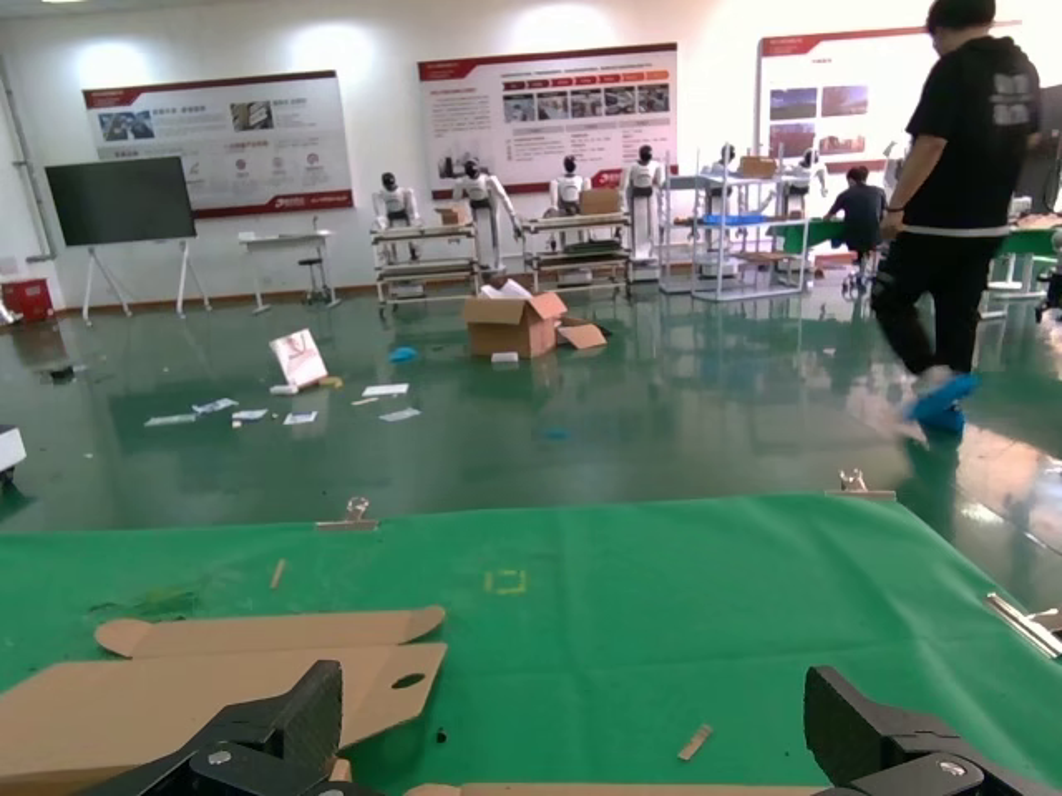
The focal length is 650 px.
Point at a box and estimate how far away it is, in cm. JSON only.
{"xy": [503, 324], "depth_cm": 440.1}
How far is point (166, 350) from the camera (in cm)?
543.1
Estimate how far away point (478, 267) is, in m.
6.743
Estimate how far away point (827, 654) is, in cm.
50.2
